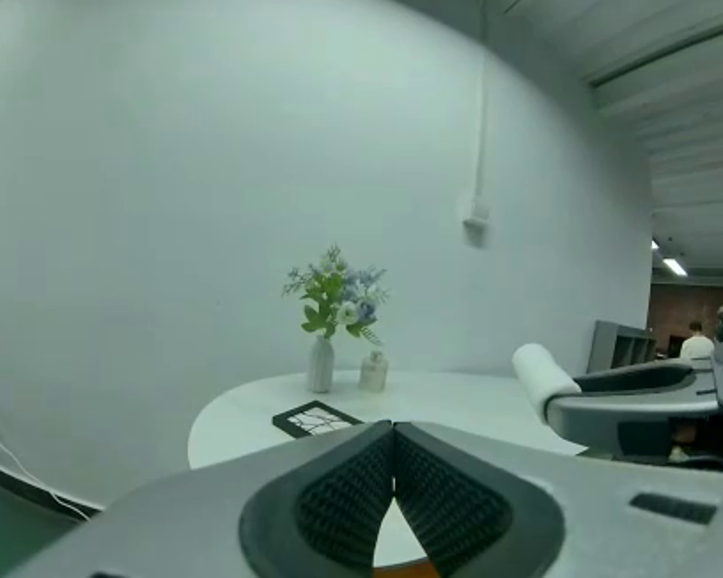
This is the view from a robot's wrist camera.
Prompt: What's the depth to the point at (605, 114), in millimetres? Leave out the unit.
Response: 1164

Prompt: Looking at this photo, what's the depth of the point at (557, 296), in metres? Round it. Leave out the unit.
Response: 1.06

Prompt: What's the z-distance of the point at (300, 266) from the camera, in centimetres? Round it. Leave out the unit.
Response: 75

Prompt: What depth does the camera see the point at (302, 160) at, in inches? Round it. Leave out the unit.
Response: 29

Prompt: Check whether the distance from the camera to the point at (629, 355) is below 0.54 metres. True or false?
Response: false

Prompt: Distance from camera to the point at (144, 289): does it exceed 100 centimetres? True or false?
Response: false

